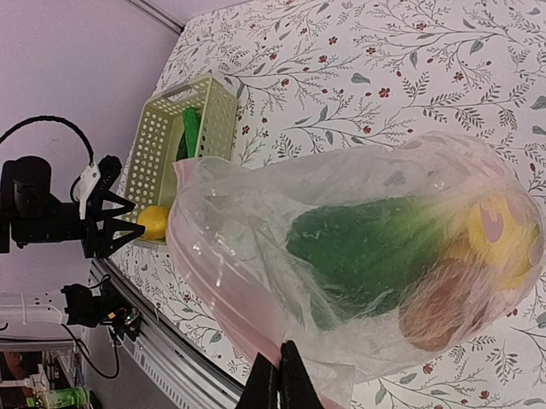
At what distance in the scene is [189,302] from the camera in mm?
479

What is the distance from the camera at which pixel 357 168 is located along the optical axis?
1.130 feet

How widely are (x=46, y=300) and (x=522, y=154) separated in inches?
31.89

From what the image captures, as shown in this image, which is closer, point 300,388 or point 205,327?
point 300,388

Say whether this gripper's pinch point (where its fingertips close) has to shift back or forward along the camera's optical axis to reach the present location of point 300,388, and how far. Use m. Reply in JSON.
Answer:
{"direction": "back", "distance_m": 0.030}

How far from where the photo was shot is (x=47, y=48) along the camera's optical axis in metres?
0.483

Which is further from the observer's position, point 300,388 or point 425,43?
point 425,43

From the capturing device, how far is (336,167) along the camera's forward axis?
0.352 meters

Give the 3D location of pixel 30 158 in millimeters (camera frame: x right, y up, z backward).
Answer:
(-311, 57, -277)

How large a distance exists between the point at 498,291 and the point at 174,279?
50.7 centimetres

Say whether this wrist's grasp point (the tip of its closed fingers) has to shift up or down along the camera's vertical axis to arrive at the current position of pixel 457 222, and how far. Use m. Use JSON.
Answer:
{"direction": "up", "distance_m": 0.032}

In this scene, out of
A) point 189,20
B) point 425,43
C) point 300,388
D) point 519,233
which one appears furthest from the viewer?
point 189,20

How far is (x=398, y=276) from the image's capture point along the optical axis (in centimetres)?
26.3

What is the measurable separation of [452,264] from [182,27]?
2.922ft

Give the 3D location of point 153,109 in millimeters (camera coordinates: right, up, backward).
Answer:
(-256, 198, -556)

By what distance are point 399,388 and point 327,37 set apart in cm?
52.3

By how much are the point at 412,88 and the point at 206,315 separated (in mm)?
465

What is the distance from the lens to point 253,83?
496mm

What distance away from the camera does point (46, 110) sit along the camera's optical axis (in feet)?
1.751

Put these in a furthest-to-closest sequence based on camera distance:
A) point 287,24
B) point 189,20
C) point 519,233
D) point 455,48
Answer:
1. point 189,20
2. point 287,24
3. point 455,48
4. point 519,233

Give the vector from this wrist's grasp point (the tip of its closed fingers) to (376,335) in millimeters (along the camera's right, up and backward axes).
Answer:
(106, -87, -179)

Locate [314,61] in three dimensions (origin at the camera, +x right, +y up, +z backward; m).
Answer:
(0.065, 0.230, -0.432)

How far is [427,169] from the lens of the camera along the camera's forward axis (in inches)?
12.45

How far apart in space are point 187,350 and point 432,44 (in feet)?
2.082

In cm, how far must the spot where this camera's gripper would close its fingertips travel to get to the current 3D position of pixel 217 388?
42.1

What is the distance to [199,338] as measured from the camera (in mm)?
452
